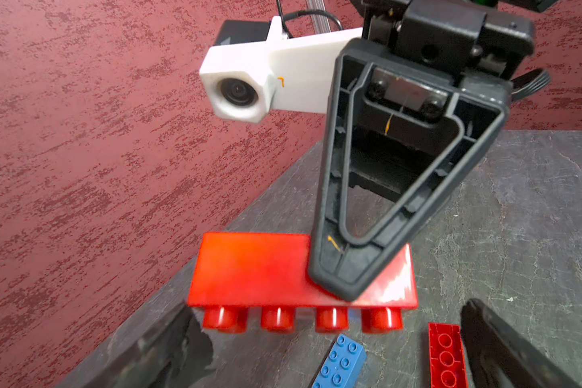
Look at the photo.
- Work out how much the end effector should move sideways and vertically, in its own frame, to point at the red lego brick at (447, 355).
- Right by 4.6 inches / down by 7.6 inches.
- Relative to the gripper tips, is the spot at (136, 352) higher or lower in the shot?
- Lower.
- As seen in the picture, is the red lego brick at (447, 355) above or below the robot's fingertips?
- Below.
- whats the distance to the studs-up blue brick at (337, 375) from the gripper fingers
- 9.5 inches.
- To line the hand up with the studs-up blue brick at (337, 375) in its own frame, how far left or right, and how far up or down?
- Right by 0.4 inches / down by 8.8 inches.
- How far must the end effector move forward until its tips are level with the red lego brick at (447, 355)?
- 3.7 inches.
